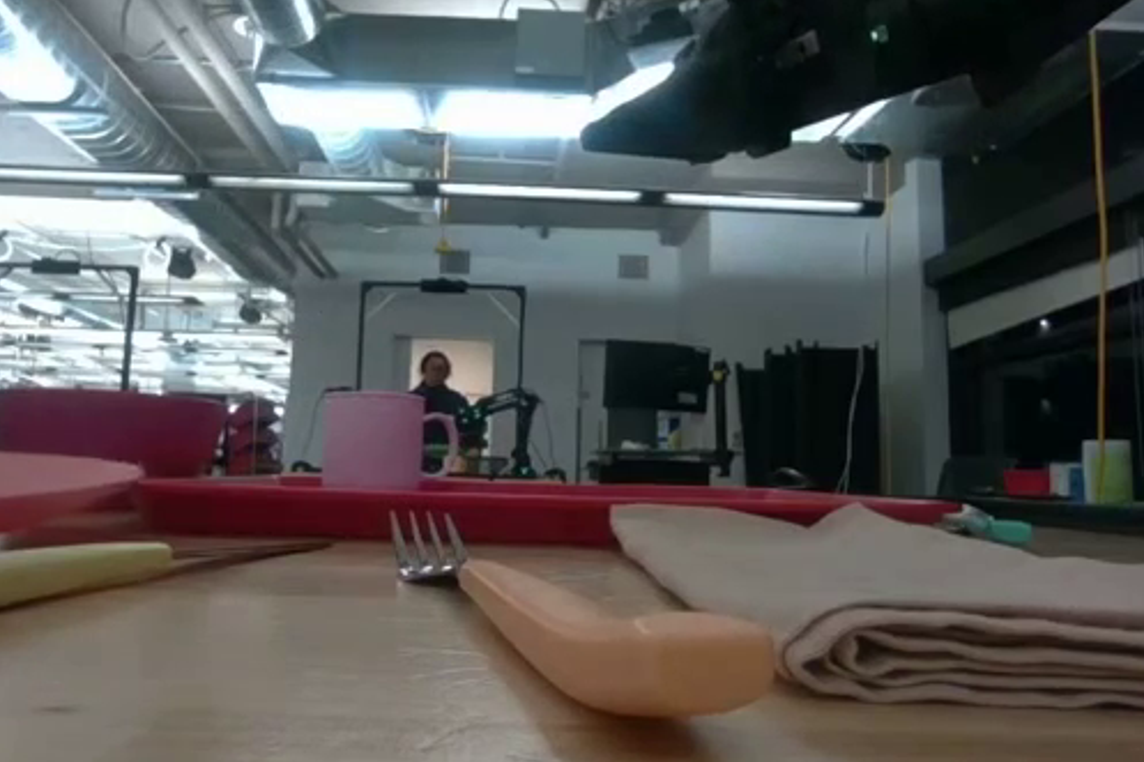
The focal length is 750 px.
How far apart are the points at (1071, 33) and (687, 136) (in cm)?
20.3
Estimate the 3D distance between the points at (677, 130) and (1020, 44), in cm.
16.4
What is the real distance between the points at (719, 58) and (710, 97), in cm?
1.8
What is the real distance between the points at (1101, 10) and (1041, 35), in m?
0.027
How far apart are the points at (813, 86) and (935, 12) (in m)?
0.063
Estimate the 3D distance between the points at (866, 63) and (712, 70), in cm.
8.0
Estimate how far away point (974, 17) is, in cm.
34.4
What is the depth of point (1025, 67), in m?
0.350
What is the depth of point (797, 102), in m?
0.348
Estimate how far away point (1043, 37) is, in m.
0.357
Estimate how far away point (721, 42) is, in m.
0.333
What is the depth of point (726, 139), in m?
0.348
